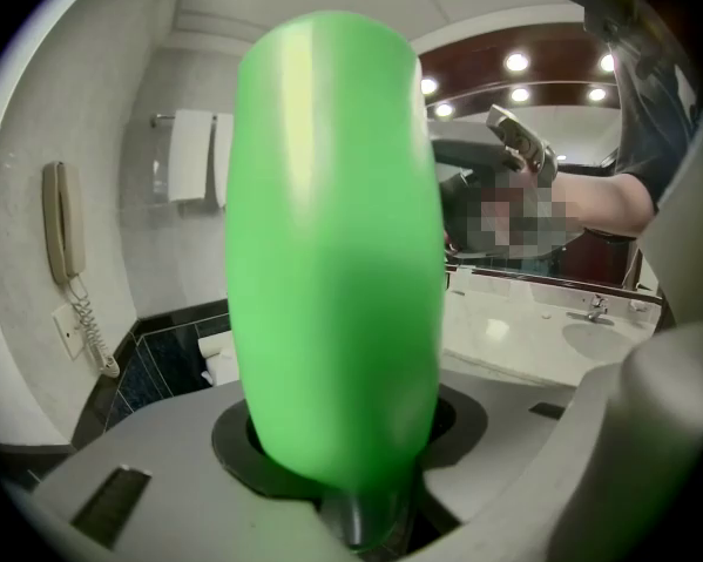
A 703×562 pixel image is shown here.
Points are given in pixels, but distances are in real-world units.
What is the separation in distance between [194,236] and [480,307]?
49.12 inches

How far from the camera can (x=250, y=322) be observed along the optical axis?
0.148 feet

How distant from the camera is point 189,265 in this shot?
20.81 inches

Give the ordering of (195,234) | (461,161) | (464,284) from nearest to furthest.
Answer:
(461,161), (195,234), (464,284)

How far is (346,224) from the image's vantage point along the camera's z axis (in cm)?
3.9

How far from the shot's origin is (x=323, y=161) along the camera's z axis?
37 millimetres

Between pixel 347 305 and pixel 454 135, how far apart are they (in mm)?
132

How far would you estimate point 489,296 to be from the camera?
2.716 ft

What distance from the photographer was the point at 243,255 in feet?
0.141

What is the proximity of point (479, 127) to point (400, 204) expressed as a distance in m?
0.121

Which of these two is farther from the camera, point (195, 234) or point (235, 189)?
point (195, 234)

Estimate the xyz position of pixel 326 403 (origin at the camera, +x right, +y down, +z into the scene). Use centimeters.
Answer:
(-0.7, 3.3, 4.3)

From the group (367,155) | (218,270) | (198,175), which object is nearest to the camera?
(367,155)

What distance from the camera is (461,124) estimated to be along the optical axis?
8.3 centimetres

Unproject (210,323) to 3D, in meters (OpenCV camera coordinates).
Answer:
(-0.589, 0.186, 0.614)

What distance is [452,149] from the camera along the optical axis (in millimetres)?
94

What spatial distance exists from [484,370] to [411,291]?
55.0 centimetres

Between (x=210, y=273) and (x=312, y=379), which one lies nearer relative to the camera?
(x=312, y=379)

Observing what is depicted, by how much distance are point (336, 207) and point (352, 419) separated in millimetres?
58

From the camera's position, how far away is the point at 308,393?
43 millimetres

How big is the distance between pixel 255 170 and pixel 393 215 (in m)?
0.040

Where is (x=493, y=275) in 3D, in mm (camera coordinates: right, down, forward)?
(767, -23, 807)

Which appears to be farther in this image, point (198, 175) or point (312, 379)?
point (198, 175)
